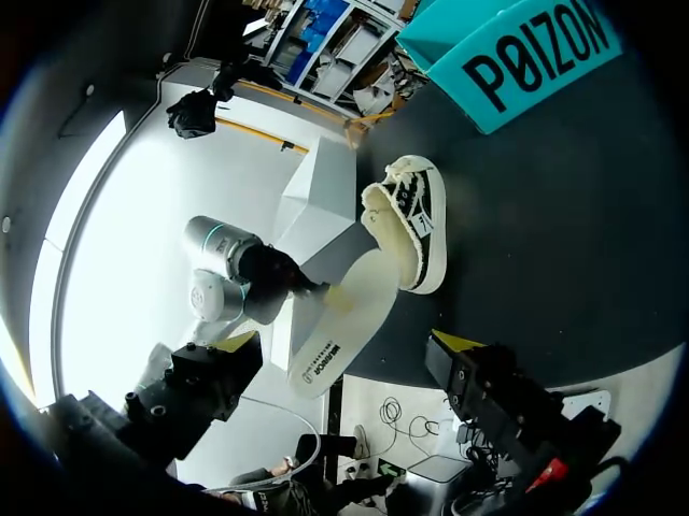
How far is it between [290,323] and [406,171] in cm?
113.3

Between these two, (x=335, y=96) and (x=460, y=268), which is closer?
(x=460, y=268)

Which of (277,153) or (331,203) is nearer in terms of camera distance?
(331,203)

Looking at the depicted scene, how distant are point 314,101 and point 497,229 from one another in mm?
2492

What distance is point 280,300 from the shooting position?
33.3 cm

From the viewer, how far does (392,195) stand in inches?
12.13

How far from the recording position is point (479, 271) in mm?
265

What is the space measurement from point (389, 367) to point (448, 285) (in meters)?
0.18

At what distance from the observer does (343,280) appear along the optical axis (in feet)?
1.07

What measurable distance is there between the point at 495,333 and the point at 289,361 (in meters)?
1.16

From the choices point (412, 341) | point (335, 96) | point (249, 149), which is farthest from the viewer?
point (335, 96)

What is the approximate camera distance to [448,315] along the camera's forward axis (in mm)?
291

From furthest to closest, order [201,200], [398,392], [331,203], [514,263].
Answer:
[201,200]
[398,392]
[331,203]
[514,263]

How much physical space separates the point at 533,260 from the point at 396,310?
245 mm

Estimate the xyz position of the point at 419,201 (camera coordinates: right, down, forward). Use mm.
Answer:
(112, -82, 326)

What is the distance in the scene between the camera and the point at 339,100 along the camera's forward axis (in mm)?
2192

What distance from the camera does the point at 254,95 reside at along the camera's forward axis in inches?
68.79

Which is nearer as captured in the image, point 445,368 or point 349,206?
point 445,368

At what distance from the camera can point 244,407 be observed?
1270mm

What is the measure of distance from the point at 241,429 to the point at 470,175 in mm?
1961

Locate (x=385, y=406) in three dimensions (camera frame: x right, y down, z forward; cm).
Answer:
(26.0, 98.1, 121.8)

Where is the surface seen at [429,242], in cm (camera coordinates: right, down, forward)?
(11.9, -1.9, 30.9)

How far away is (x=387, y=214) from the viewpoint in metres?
0.37
